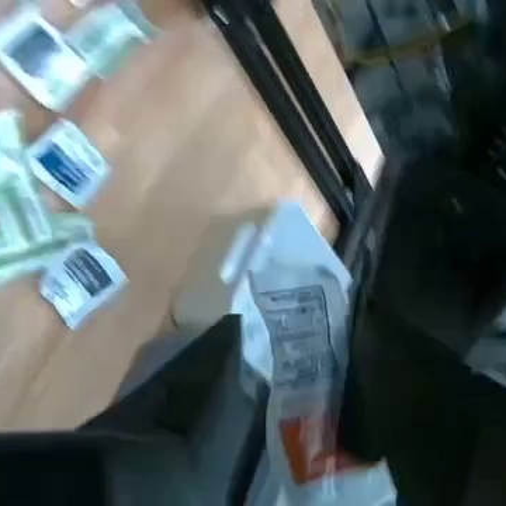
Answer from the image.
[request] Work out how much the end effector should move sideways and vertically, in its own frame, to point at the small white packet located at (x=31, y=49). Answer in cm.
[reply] It's 17 cm to the left and 8 cm up.
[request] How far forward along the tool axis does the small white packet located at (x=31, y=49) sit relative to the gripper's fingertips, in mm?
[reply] It's 239 mm.
